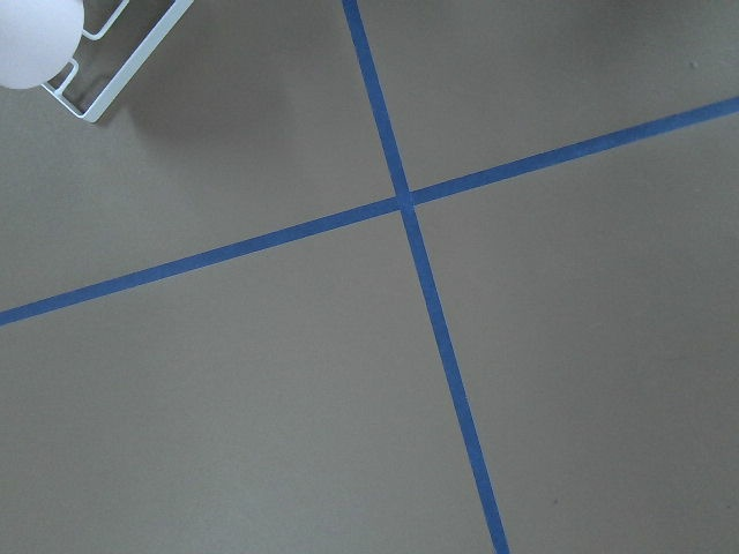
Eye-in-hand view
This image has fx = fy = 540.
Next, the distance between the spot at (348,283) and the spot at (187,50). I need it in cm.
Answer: 20.2 cm
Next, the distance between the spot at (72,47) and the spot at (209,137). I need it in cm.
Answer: 10.5 cm
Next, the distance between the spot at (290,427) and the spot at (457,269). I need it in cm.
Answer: 16.5 cm
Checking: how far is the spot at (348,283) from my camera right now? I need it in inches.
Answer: 14.9 in
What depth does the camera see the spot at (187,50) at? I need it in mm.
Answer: 383 mm
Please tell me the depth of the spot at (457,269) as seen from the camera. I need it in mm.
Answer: 370 mm
